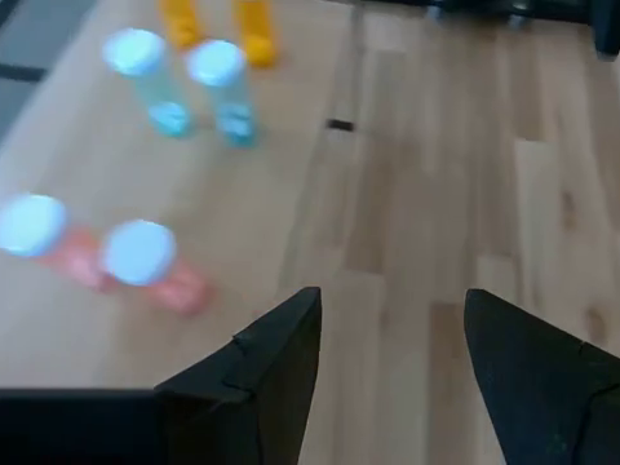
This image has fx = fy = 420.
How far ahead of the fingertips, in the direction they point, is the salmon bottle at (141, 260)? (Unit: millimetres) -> Approximately 61 millimetres.
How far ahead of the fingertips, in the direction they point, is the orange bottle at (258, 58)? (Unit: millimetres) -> Approximately 221 millimetres.
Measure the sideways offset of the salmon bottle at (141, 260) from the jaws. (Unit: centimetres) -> Roughly 10.1 centimetres left for the salmon bottle at (141, 260).
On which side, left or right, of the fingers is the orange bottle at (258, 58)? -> It's left for the orange bottle at (258, 58).
